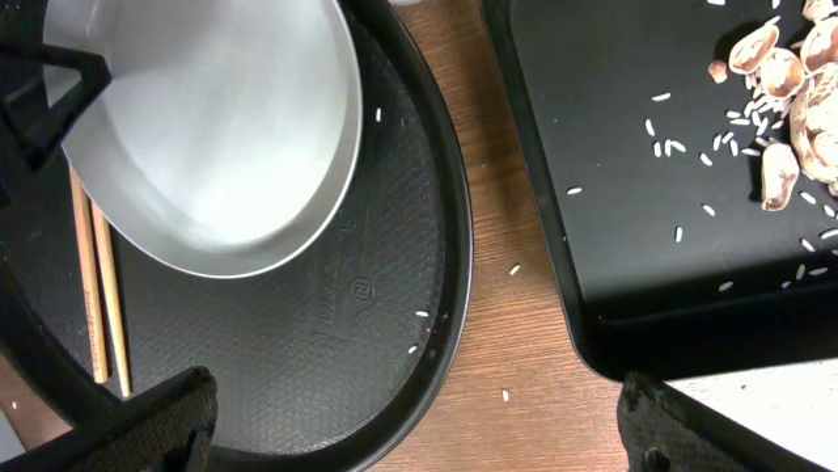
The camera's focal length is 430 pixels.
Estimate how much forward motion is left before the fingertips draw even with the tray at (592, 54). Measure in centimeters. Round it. 13 cm
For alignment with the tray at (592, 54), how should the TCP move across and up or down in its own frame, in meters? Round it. Right: 0.08 m / up: 0.07 m
